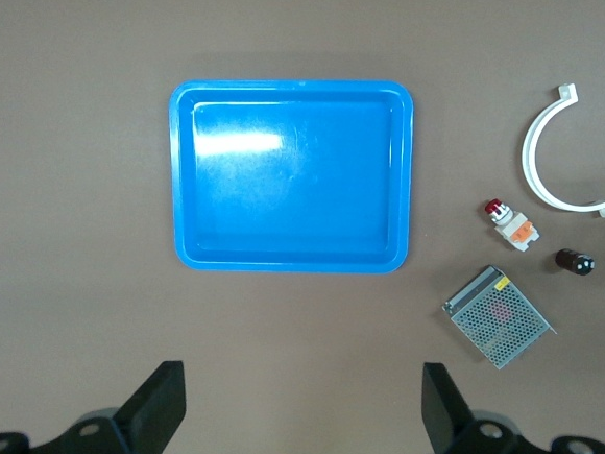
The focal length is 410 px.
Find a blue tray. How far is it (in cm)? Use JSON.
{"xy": [291, 170], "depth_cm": 58.8}
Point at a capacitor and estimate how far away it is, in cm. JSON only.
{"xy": [579, 263], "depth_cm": 54.6}
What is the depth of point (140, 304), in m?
0.62
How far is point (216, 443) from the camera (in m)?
0.66
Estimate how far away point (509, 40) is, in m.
0.56
